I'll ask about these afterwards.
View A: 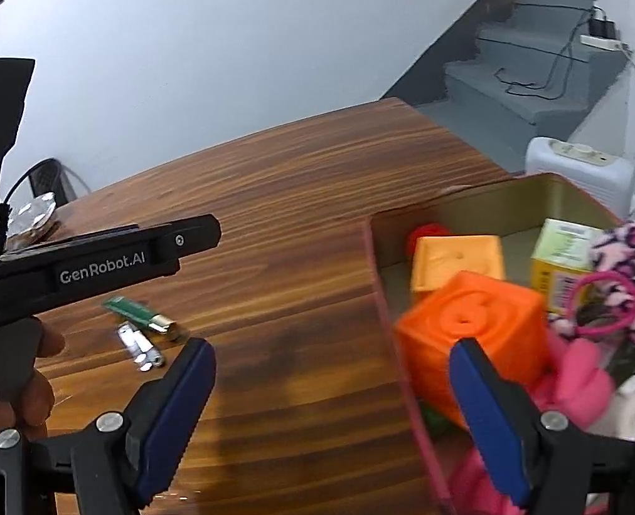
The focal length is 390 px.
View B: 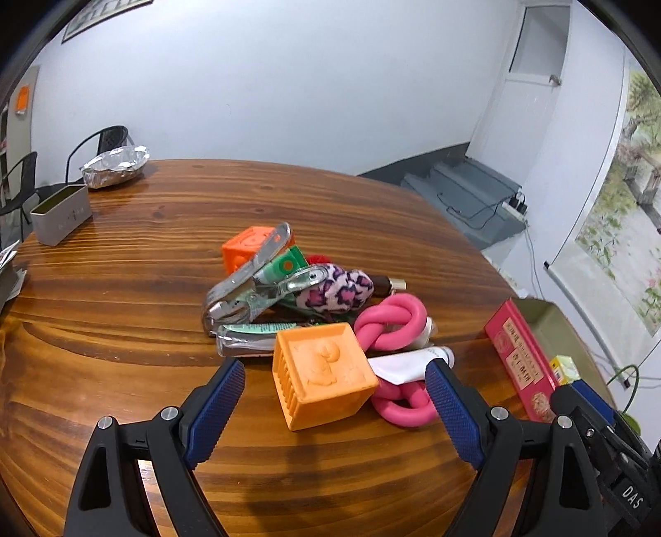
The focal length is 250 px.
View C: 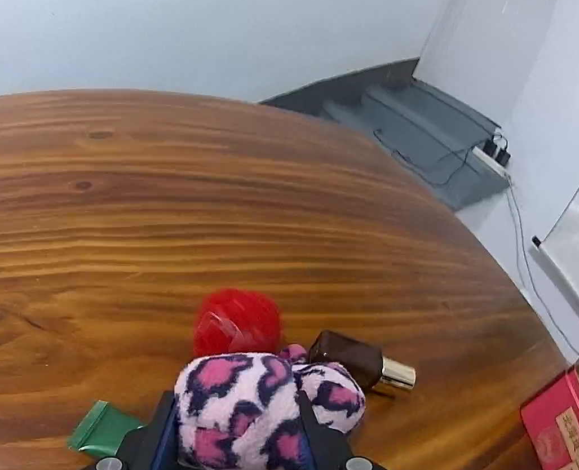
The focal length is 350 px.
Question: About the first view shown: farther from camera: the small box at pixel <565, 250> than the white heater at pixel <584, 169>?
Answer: nope

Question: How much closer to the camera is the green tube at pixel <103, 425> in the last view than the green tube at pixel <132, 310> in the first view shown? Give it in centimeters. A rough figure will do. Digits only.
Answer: 24

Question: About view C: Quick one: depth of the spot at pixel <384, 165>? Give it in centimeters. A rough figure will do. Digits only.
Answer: 54

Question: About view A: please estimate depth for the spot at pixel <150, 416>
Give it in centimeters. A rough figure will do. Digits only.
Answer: 8

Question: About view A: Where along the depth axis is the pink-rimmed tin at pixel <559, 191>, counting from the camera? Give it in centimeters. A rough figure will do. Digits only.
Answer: 28

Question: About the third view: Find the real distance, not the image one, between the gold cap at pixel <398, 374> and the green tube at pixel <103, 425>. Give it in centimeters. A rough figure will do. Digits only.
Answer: 15

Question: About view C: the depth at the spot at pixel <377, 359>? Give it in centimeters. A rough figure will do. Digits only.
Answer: 17

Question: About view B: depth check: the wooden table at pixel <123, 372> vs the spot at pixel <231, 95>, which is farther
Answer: spot at pixel <231, 95>

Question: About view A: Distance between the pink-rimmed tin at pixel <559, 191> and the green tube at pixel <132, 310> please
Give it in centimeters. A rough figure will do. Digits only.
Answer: 41

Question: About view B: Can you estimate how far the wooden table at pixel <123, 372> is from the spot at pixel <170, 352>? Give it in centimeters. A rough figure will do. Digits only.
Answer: 5

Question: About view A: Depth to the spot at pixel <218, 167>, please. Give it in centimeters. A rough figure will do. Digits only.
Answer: 67

